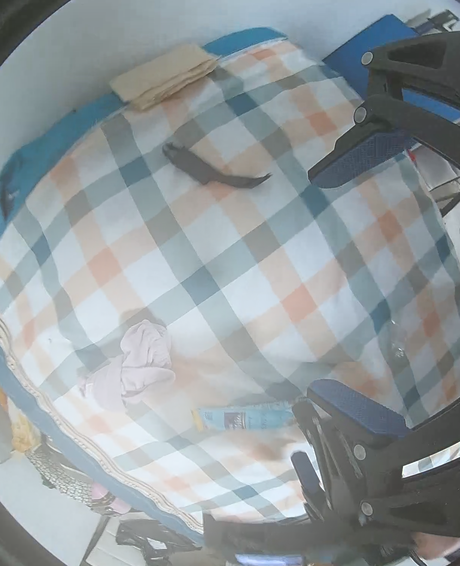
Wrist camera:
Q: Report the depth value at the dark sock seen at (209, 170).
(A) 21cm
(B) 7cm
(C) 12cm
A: A
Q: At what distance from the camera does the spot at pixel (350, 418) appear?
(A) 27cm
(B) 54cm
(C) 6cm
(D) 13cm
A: C
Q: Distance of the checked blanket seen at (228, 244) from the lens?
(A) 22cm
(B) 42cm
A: A
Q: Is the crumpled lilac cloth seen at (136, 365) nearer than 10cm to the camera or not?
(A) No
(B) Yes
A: A
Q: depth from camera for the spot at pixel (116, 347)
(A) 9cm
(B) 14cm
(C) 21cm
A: C
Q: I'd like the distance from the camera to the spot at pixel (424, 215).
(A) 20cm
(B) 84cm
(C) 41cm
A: A
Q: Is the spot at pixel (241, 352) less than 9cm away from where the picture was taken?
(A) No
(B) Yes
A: A
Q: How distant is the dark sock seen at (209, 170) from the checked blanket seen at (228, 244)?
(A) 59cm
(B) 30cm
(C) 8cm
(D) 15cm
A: C
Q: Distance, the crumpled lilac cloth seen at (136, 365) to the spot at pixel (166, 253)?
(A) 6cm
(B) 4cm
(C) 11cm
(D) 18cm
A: C
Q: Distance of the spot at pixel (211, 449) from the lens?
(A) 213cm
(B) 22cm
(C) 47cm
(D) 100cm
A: B
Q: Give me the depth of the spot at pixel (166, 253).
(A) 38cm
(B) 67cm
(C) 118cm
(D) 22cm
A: D
